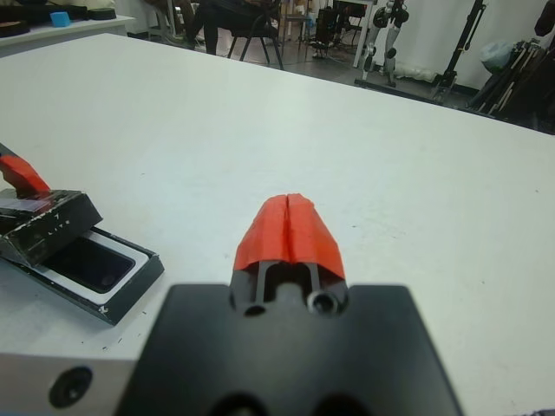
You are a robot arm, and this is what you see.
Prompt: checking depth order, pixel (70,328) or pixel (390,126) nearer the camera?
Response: Pixel (70,328).

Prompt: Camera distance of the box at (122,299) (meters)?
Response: 0.169 meters.

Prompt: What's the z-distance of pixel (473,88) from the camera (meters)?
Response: 2.857 meters.

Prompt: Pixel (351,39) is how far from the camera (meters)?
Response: 3.495 meters.

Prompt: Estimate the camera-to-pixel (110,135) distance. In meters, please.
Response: 0.343 meters.

